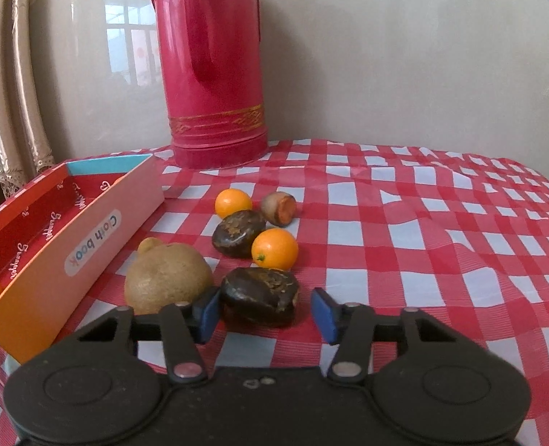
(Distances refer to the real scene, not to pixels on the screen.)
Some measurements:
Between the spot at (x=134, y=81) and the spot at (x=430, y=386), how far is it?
61.7 cm
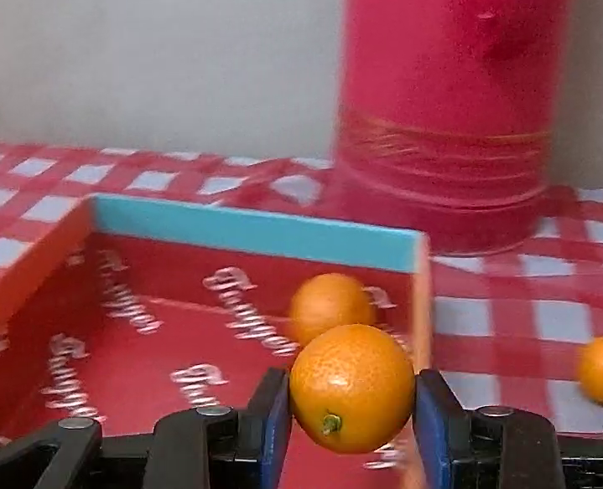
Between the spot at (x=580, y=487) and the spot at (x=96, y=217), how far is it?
27.2 cm
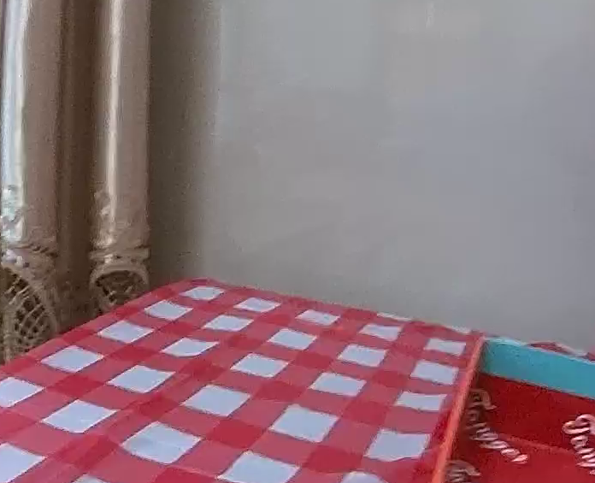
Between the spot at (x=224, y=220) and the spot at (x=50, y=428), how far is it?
38.4 cm
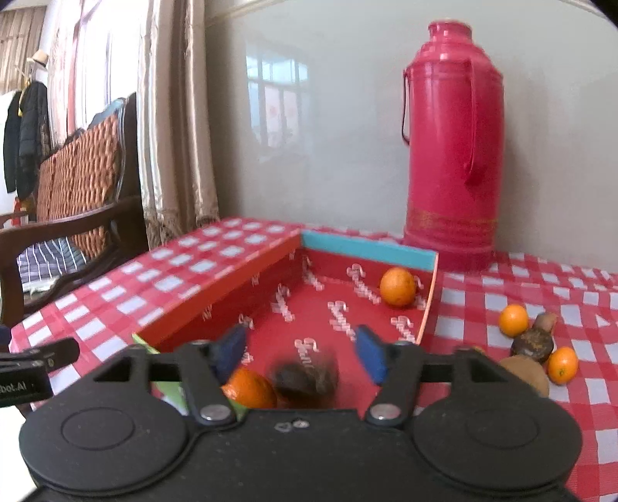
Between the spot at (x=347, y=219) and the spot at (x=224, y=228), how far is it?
25.4 cm
